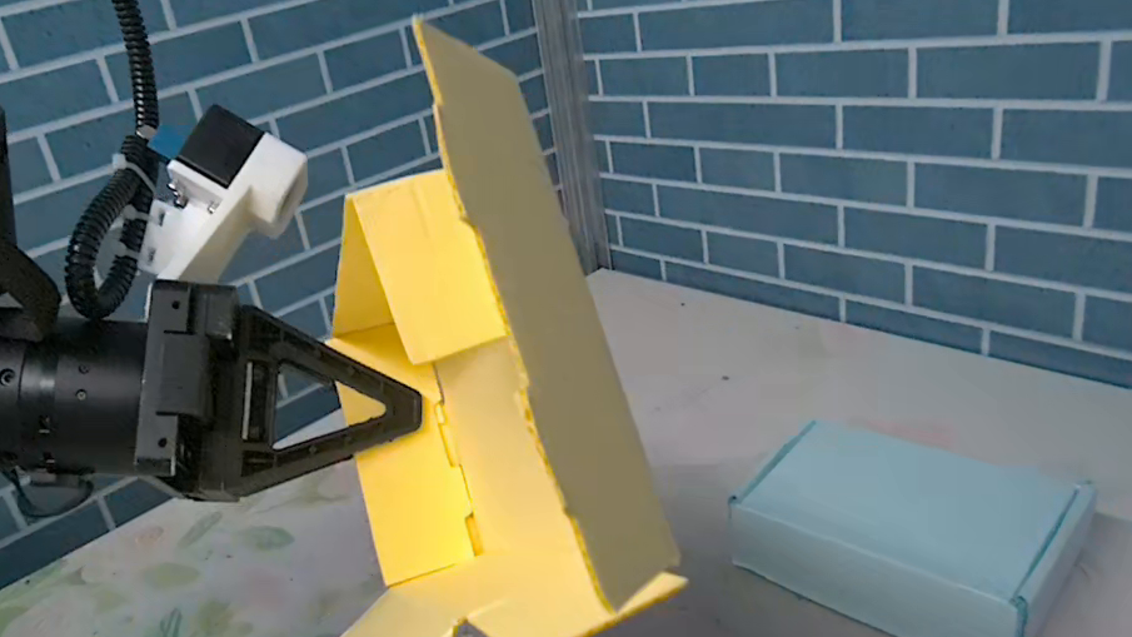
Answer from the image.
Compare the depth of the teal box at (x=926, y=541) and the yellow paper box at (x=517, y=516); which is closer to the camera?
yellow paper box
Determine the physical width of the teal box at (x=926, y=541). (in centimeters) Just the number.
10.9
